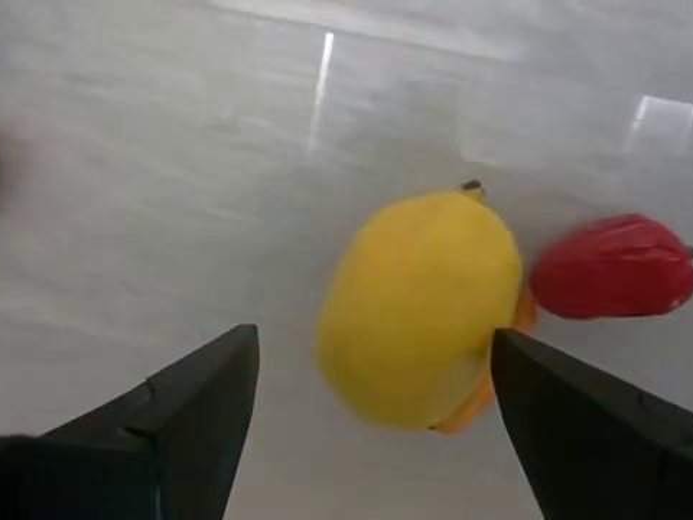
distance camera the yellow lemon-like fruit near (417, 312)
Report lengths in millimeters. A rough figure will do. About 116 mm.
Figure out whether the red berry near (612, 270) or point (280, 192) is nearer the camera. The red berry near (612, 270).
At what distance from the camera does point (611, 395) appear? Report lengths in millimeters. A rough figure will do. About 74 mm.
